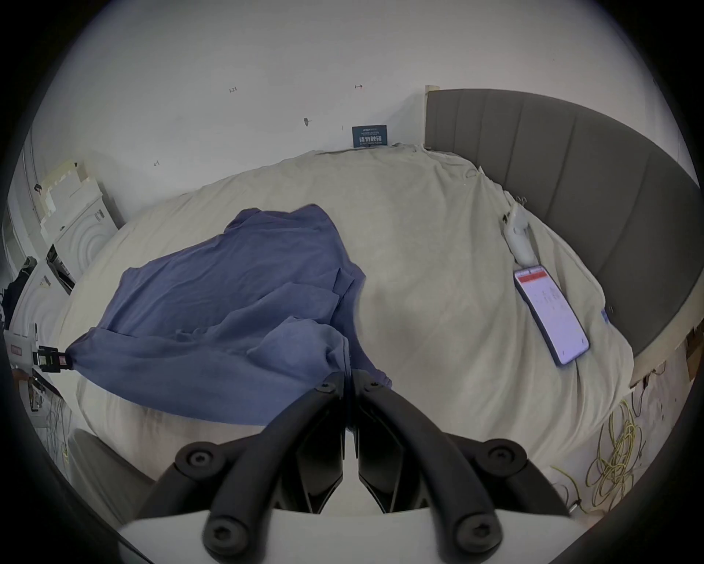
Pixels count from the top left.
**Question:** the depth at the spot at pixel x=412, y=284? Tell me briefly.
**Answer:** The spot at pixel x=412, y=284 sits about 275 millimeters away.

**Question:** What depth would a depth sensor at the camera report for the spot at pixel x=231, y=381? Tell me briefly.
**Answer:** Somewhere near 189 millimeters.

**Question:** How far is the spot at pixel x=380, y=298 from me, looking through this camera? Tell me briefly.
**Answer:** Maybe 266 millimeters.

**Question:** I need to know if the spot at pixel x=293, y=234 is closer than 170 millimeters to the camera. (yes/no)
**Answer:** No

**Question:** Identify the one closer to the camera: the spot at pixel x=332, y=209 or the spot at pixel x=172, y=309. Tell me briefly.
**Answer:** Looks like the spot at pixel x=172, y=309.

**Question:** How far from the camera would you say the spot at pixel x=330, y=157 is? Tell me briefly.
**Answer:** About 781 millimeters.

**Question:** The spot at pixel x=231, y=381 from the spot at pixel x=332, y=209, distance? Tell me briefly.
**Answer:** roughly 363 millimeters

